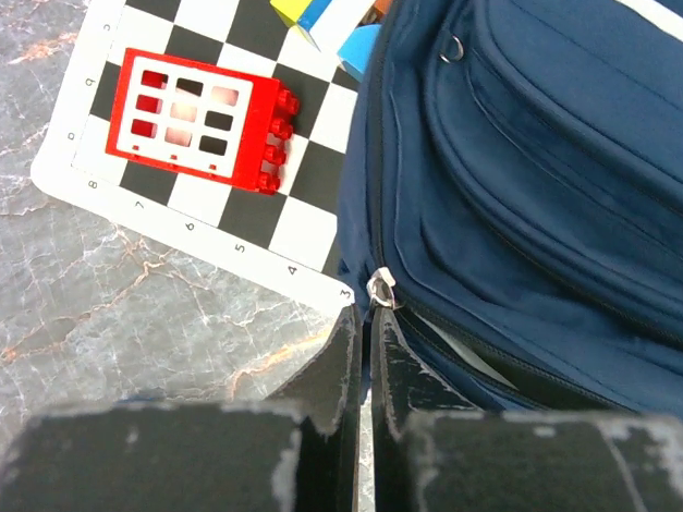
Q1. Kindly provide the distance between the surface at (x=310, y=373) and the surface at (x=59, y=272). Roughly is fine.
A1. Straight line: 30 cm.

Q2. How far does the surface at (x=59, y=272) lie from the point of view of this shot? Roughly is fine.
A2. It's roughly 33 cm from the lens.

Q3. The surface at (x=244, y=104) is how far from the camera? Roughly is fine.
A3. Depth: 27 cm.

